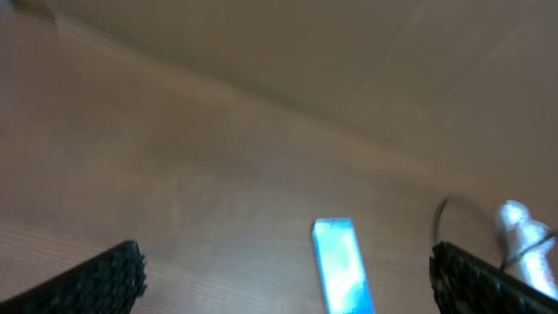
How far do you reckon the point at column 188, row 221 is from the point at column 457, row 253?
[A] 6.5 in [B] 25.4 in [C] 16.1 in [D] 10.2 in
[C] 16.1 in
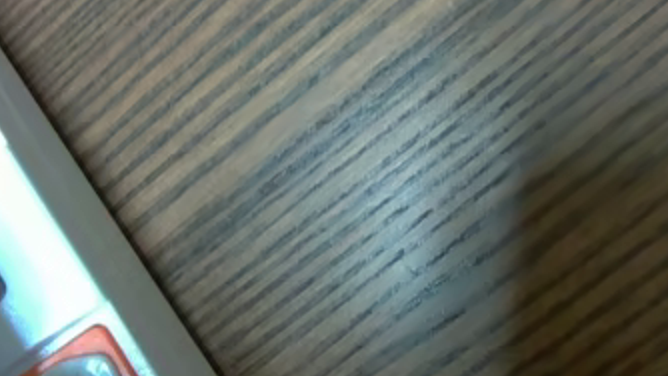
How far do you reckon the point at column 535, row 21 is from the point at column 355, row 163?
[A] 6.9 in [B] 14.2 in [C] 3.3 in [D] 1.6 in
[D] 1.6 in
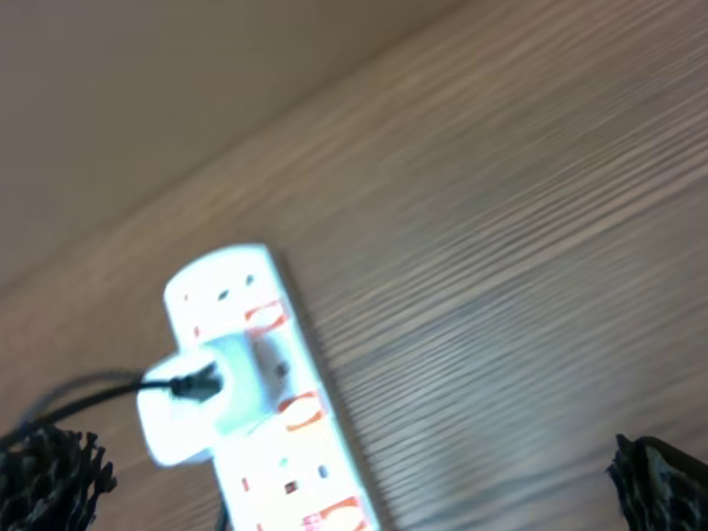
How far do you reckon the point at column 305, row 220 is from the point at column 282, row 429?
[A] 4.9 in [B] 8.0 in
[A] 4.9 in
